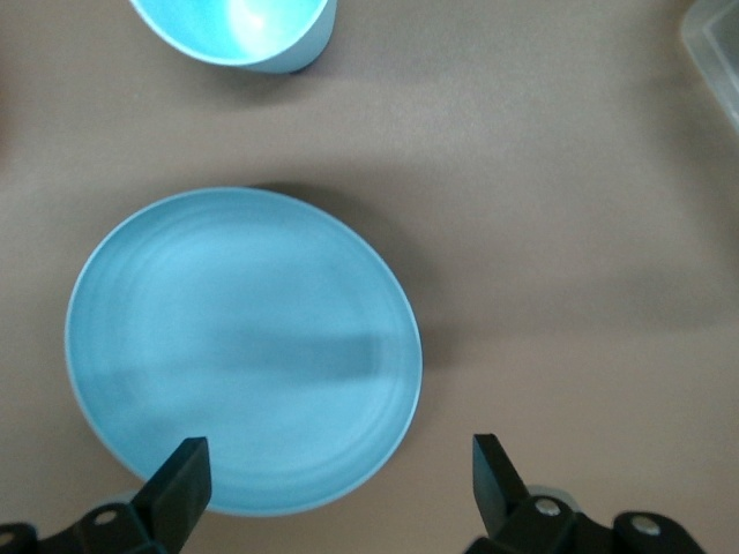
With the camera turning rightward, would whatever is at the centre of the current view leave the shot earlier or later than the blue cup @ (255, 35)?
Later
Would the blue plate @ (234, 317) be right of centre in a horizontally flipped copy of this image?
Yes
